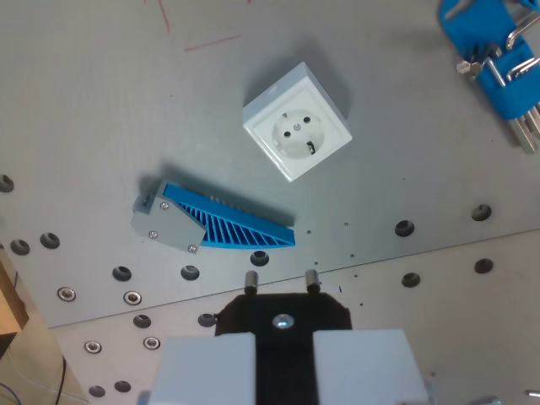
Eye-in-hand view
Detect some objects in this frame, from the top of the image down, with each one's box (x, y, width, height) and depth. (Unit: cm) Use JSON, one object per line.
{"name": "blue hex key set", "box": [440, 0, 100, 154], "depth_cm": 38.7}
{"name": "white power socket", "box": [243, 62, 109, 119], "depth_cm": 39.4}

